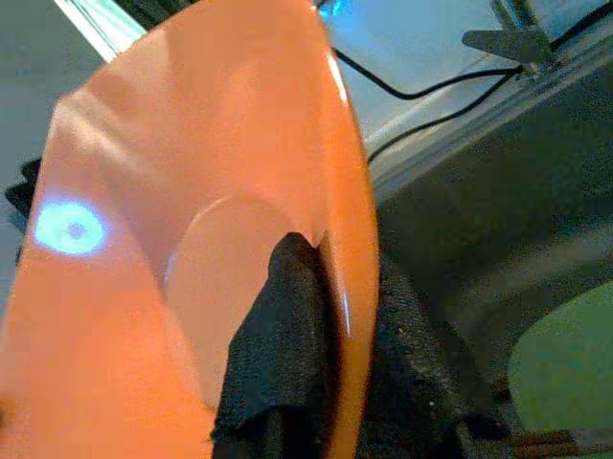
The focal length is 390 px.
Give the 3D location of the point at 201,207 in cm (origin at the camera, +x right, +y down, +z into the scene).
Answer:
(-5.2, -0.7, 18.6)

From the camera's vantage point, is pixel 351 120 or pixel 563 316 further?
pixel 563 316

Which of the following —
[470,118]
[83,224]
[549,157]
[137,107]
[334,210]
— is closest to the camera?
[334,210]

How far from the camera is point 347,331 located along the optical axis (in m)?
0.064

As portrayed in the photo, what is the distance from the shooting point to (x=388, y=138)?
487 millimetres

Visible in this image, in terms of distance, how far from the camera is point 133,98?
0.574 ft

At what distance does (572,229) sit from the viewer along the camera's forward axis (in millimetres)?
387

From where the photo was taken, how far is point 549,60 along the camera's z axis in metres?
0.366

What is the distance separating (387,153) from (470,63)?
0.451ft

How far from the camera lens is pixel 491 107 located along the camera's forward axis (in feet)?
1.305

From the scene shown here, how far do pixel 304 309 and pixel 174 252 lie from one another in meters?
0.147

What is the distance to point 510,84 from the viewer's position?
1.345 ft

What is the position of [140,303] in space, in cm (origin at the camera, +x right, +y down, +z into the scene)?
(-8.6, 4.2, 19.5)

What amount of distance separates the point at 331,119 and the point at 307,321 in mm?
36

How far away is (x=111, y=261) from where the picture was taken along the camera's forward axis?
0.202 metres

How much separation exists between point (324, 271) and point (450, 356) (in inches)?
1.05

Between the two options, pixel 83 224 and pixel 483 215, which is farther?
pixel 483 215

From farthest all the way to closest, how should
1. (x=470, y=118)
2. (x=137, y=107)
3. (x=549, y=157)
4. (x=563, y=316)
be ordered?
(x=470, y=118) > (x=549, y=157) > (x=563, y=316) > (x=137, y=107)

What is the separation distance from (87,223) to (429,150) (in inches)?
13.74

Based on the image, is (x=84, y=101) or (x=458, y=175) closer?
(x=84, y=101)

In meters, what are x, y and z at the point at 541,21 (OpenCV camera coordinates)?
(0.253, -0.217, 0.409)

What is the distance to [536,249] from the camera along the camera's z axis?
399 mm

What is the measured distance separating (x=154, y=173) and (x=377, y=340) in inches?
6.43
